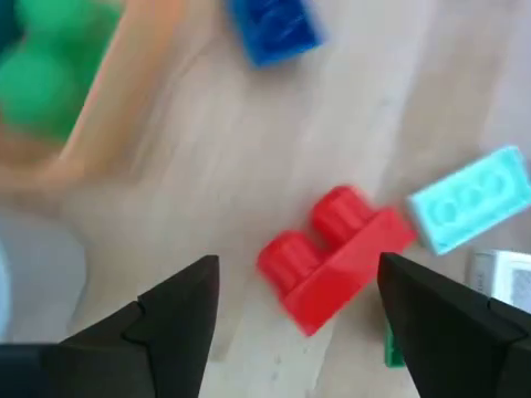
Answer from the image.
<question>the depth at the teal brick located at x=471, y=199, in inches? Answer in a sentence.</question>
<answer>The teal brick located at x=471, y=199 lies at roughly 6.9 inches from the camera.</answer>
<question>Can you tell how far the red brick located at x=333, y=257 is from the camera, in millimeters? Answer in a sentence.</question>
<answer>The camera is separated from the red brick located at x=333, y=257 by 142 millimeters.</answer>
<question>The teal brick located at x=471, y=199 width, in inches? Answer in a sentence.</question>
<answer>The teal brick located at x=471, y=199 measures 1.4 inches across.</answer>
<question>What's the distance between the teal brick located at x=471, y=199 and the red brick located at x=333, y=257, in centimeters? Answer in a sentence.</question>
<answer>In the real scene, the teal brick located at x=471, y=199 and the red brick located at x=333, y=257 are separated by 8.5 centimeters, point to point.</answer>
